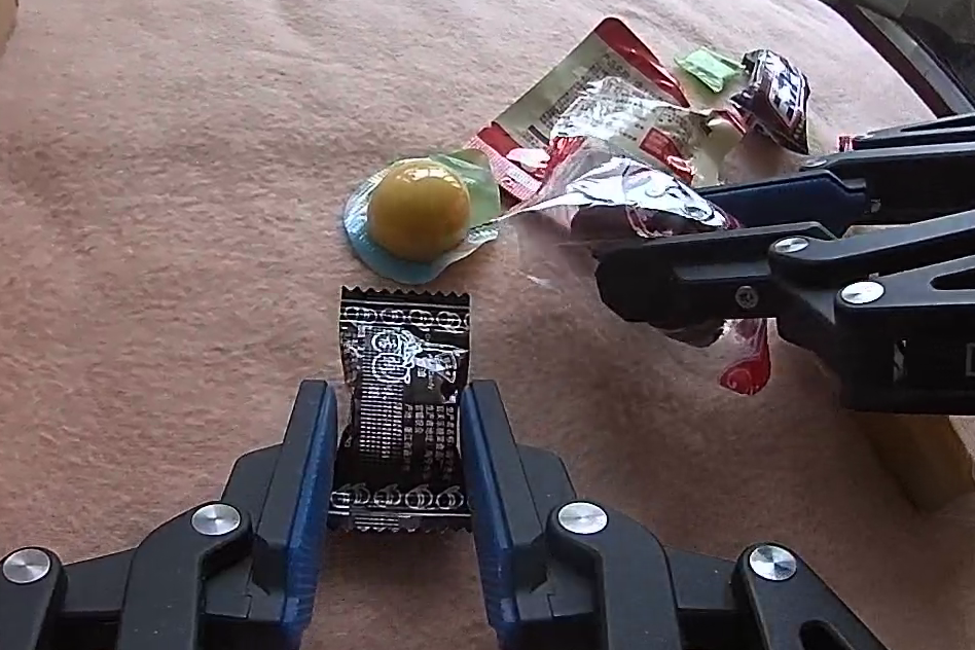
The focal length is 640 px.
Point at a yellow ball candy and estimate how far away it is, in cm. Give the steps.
Position in the image: (419, 205)
Edges: (392, 253), (448, 168)
Size in the image = sqrt((448 - 392)^2 + (253 - 168)^2) = 102 px
Real size ≈ 2.5 cm
Depth = focal length * real size / size in the image = 640 * 2.5 / 102 = 15.7 cm
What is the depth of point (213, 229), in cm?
15.6
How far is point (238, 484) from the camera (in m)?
0.087
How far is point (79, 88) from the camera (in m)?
0.177
